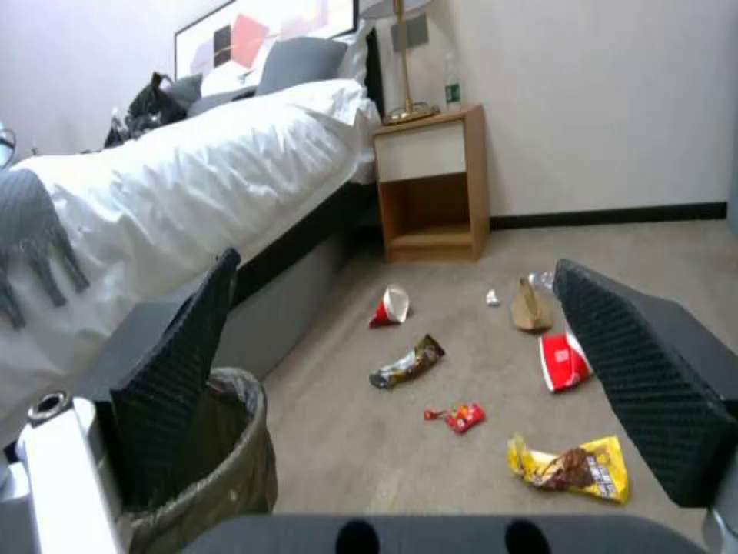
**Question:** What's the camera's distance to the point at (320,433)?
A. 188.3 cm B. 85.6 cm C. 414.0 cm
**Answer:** B

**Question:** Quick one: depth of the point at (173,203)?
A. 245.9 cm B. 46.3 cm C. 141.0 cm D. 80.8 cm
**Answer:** D

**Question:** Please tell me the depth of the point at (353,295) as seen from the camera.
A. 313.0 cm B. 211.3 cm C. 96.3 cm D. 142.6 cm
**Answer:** D

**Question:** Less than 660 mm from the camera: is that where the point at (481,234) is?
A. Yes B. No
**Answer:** B

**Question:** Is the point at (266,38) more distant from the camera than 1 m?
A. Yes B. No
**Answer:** A

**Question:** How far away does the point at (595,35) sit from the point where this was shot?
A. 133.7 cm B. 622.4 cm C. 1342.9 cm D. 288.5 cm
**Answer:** A

